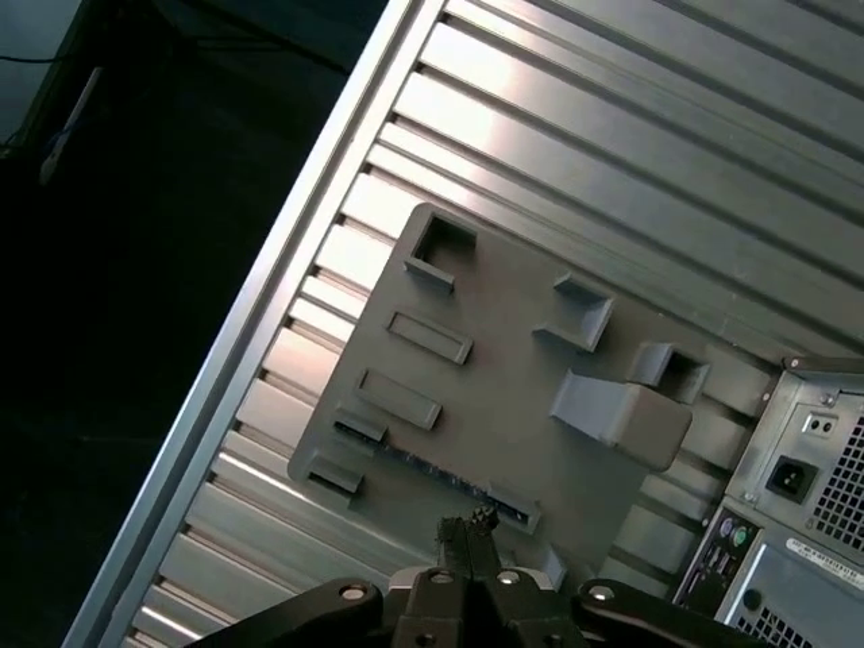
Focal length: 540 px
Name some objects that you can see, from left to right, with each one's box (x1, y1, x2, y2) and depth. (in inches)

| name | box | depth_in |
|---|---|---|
| gray plastic block | [308, 452, 363, 500] | 13.1 |
| gray plastic block | [541, 545, 568, 590] | 12.9 |
| gray plastic block | [551, 373, 693, 471] | 8.5 |
| gray plastic block | [629, 343, 710, 404] | 13.3 |

